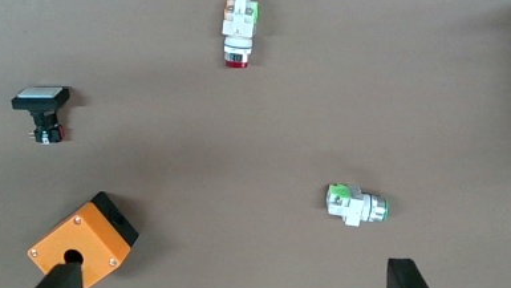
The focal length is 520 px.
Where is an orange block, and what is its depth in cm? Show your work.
Pixel: (94, 238)
Edge pixels: (64, 221), (107, 274)
Apparent span = √((107 − 64)² + (274 − 221)²) = 68 px
Actual span ≈ 7.1 cm
Distance = focal length × actual span ÷ apparent span = 520 × 7.1 ÷ 68 = 54.3 cm
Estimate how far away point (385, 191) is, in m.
0.574
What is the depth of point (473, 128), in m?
0.553
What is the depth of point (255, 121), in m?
0.568
